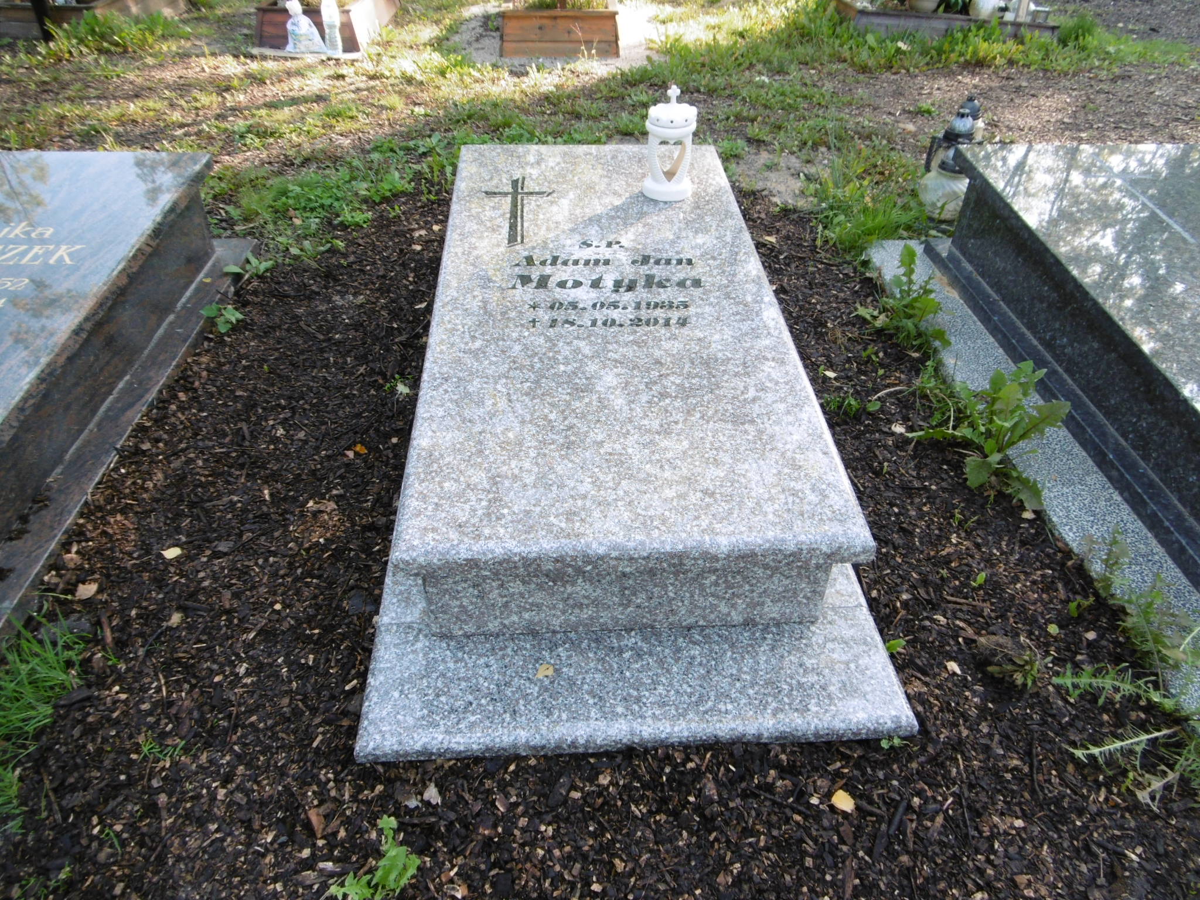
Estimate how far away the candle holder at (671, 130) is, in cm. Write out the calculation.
Edge pixels: (673, 84), (665, 201)
Actual size ≈ 32.2 cm
Apparent size = √((673 - 665)² + (201 - 84)²) = 117 px
Focal length ≈ 830 px
Depth = focal length · actual size / apparent size = 830 · 32.2 / 117 = 228.4 cm
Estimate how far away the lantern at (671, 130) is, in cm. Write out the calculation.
Edge pixels: (674, 85), (665, 201)
Actual size ≈ 32.2 cm
Apparent size = √((674 - 665)² + (201 - 85)²) = 116 px
Depth = focal length · actual size / apparent size = 830 · 32.2 / 116 = 230.4 cm
